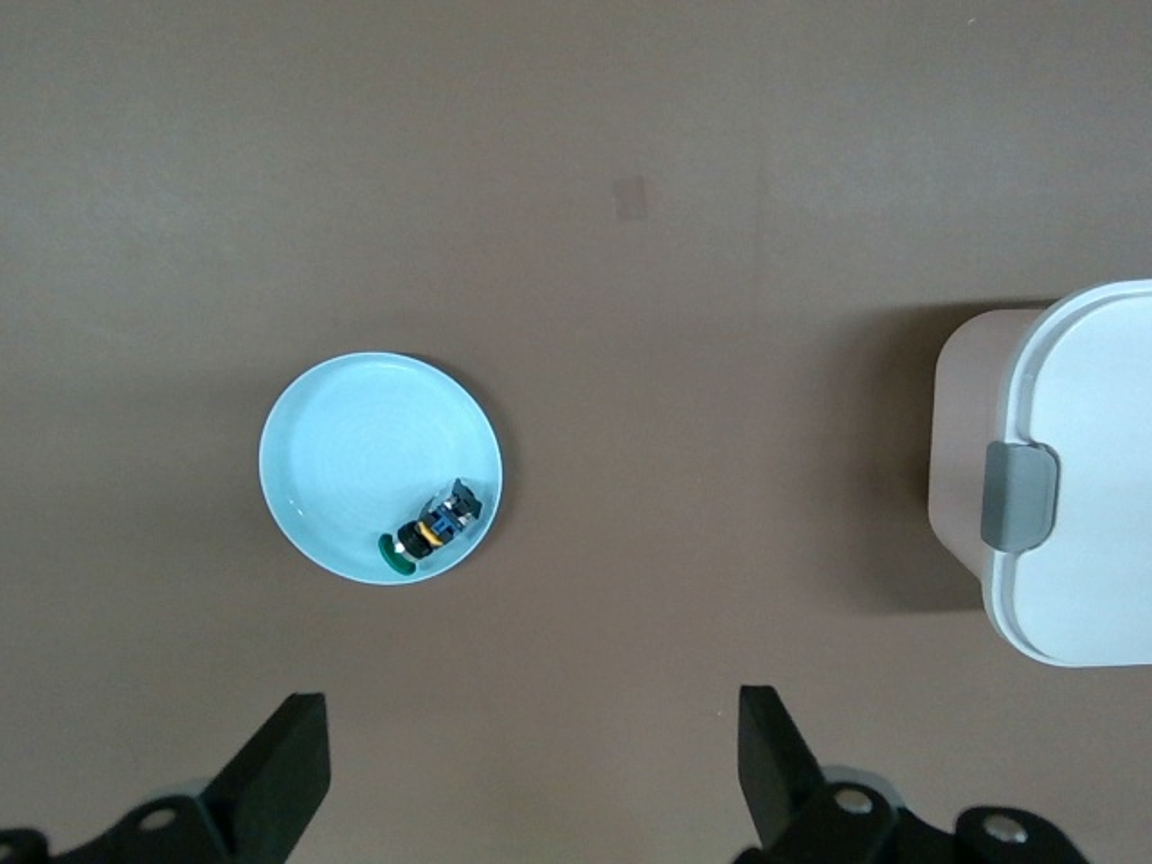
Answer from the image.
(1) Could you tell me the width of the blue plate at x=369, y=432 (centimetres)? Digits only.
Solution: 18
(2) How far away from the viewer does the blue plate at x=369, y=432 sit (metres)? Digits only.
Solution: 0.54
